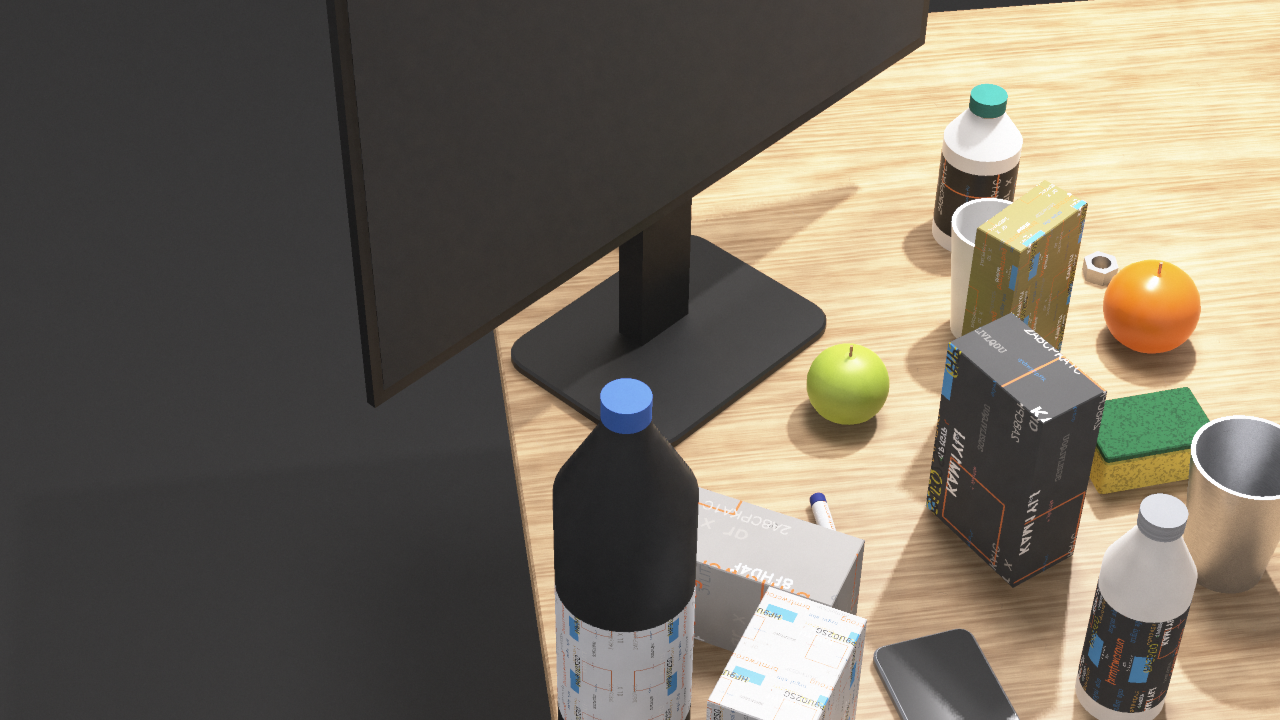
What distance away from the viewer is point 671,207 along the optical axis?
1.658 m

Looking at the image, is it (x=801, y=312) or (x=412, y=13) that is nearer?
(x=412, y=13)

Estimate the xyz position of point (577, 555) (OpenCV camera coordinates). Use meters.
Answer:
(-0.037, 0.116, 1.302)

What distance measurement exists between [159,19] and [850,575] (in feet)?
7.204

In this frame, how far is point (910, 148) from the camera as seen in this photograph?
1955 millimetres

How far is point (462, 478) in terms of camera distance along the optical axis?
265.2cm

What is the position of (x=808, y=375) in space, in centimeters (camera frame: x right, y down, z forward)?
(12.9, 1.2, 167.9)

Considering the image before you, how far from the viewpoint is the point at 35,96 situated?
3225mm

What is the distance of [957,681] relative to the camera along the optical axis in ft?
4.905

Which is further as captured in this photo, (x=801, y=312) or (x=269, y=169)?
(x=269, y=169)

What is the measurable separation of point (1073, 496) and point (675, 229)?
373 millimetres

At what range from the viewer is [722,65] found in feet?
5.301

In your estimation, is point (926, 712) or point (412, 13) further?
point (926, 712)

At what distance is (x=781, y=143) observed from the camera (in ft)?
6.425

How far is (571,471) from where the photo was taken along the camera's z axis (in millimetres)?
1295

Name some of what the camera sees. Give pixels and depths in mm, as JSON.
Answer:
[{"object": "sponge", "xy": [1146, 440], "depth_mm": 1625}]

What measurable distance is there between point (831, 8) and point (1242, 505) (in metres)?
0.495

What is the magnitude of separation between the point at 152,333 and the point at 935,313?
4.484 ft
